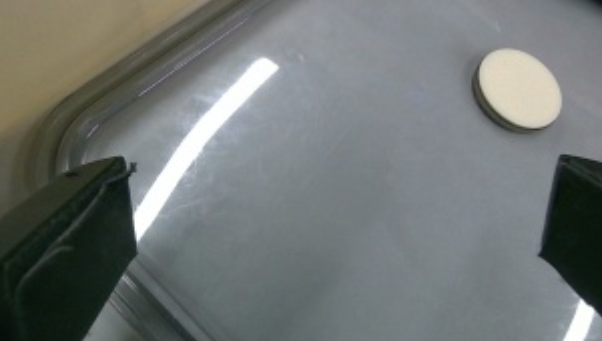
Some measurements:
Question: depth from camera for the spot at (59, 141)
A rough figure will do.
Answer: 5in

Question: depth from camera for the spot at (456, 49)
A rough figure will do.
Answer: 7in

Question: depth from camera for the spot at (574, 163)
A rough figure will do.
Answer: 3in

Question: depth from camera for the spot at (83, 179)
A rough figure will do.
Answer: 3in

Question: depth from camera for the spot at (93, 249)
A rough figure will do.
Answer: 3in

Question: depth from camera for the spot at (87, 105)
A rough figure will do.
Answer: 5in

